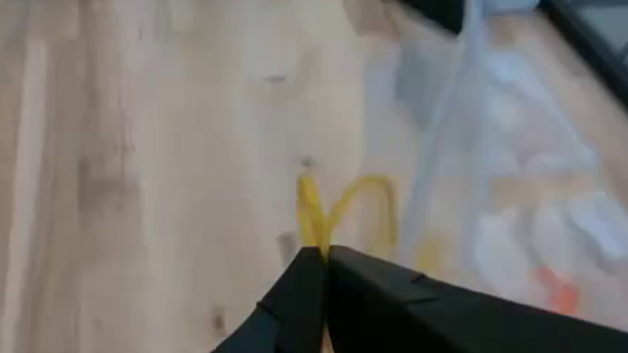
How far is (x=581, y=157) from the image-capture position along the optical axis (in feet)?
1.368

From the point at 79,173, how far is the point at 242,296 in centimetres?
15.3

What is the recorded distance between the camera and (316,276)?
0.297ft

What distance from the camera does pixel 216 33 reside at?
0.441 m

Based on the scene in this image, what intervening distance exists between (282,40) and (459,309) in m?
0.414

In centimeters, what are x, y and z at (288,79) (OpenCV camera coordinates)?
(-2.4, -8.8, 41.9)

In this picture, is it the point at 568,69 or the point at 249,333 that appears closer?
the point at 249,333

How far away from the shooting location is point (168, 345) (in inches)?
10.62

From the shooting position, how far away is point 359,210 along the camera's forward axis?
34.8 centimetres

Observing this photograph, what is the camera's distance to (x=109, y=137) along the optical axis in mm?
350

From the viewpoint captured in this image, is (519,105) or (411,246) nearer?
(411,246)

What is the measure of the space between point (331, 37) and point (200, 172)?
0.204m

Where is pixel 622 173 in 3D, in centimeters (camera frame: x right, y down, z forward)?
(26.3, -0.2, 41.5)

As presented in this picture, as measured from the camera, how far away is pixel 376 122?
40.5cm

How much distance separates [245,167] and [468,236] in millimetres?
174

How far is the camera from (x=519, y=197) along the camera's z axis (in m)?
0.379

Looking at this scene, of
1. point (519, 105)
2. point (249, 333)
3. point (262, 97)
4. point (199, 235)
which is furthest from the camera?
point (519, 105)
